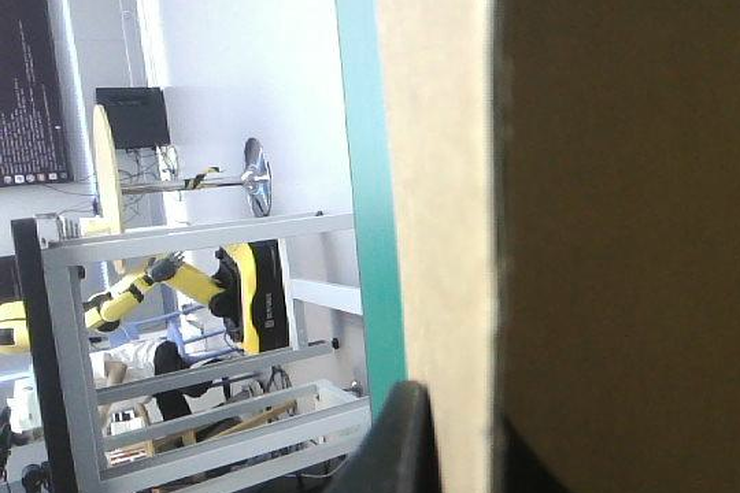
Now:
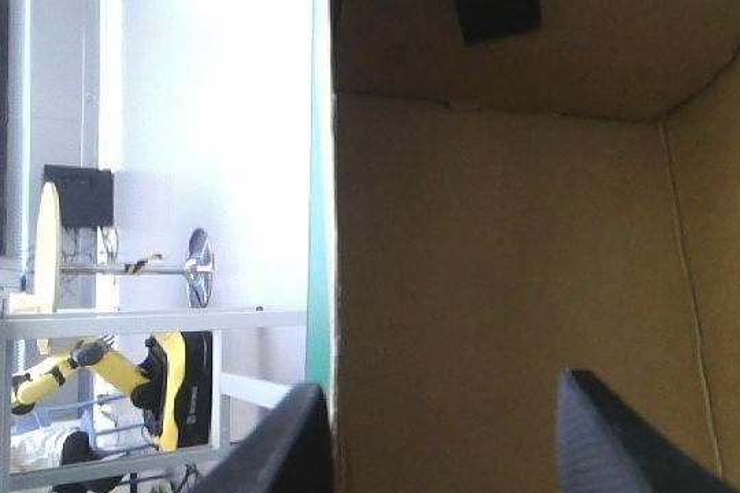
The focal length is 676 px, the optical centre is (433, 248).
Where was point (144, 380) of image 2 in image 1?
[219, 290]
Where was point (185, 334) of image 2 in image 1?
[252, 244]
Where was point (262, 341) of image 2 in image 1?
[326, 246]
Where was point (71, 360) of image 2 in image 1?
[147, 277]
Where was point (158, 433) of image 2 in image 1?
[240, 338]
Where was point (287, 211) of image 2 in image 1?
[335, 109]
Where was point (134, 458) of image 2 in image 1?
[222, 363]
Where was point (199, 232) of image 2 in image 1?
[252, 141]
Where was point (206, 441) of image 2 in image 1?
[286, 344]
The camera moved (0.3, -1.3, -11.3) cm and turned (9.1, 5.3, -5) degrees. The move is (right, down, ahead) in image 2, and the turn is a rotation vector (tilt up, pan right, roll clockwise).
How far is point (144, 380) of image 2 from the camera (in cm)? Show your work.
Match in image 1: (219, 290)
Lens distortion: small
With the camera's turn undone = (219, 290) rotated by (-9.1, -5.3, 5) degrees = (135, 380)
Disparity in x = 135 - 144 = -9 px, too small to triangulate
Depth ≈ 331.7 cm
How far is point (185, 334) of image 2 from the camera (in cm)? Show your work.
Match in image 1: (252, 244)
Lens distortion: small
With the camera's turn undone = (252, 244) rotated by (-9.1, -5.3, 5) degrees = (177, 334)
Disparity in x = 177 - 185 = -8 px, too small to triangulate
Depth ≈ 311.4 cm
